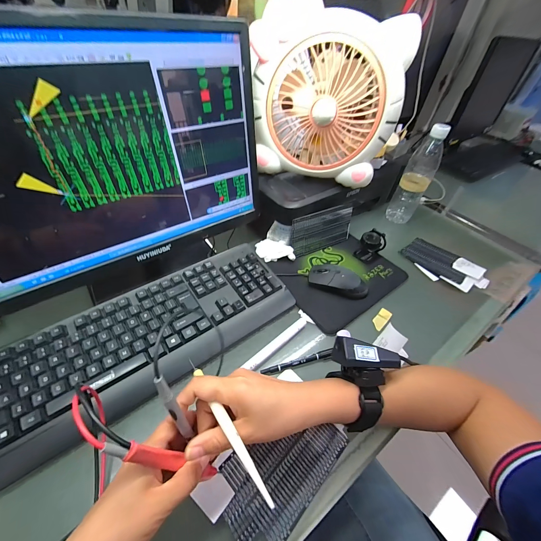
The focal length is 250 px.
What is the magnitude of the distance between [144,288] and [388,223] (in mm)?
636

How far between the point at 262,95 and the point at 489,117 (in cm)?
114.9

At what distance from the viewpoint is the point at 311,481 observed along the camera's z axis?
10.87 inches

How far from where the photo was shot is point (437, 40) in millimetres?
1346

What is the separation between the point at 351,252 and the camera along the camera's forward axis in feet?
1.88

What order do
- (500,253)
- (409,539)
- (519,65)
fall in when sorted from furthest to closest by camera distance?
(519,65)
(500,253)
(409,539)

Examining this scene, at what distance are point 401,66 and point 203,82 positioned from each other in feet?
1.00

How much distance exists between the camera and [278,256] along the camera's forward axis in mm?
531

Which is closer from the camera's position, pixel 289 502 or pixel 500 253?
pixel 289 502

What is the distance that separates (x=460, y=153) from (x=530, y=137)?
571 millimetres

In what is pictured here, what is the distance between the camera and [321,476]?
0.917ft

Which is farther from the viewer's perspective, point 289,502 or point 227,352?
point 227,352

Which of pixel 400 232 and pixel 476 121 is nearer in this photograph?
pixel 400 232

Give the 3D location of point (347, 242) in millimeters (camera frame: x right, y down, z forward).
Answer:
(183, -67, 595)

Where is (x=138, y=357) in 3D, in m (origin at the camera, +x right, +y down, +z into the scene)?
(-0.181, 0.119, 0.342)

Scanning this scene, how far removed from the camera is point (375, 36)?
37.1 cm

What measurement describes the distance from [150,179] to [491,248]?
2.660ft

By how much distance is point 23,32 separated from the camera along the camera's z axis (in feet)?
0.78

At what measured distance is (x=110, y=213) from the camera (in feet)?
1.86

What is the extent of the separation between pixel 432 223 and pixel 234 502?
780 millimetres

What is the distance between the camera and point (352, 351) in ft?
0.88

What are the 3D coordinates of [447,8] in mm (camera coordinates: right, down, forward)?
(888, -1315, 1259)

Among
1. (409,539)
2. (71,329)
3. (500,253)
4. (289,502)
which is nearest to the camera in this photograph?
(289,502)
